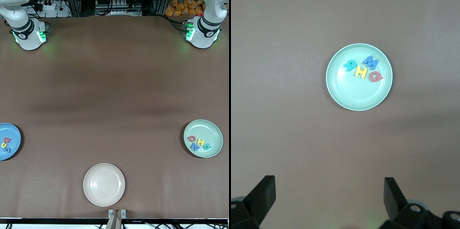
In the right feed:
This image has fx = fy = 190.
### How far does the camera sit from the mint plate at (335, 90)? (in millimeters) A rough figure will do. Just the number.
581

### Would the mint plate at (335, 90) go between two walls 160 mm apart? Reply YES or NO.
NO

